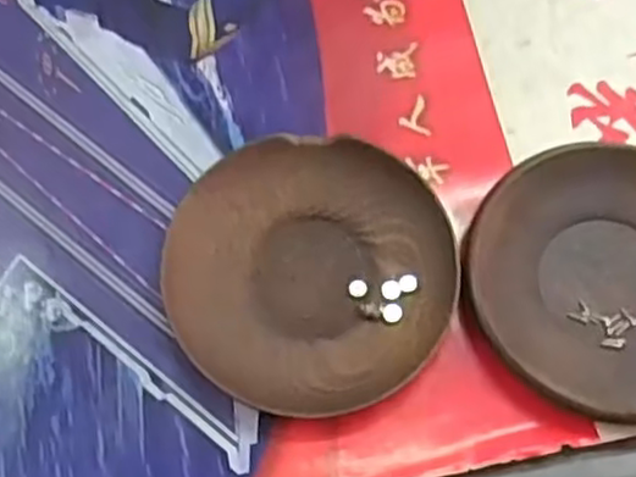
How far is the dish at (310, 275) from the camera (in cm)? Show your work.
Edge pixels: (160, 275), (460, 277)
Actual size ≈ 12.2 cm
Size in the image = √((460 - 160)² + (277 - 275)²) = 300 px
Focal length ≈ 840 px
Depth = focal length × actual size / size in the image = 840 × 12.2 / 300 = 34.2 cm
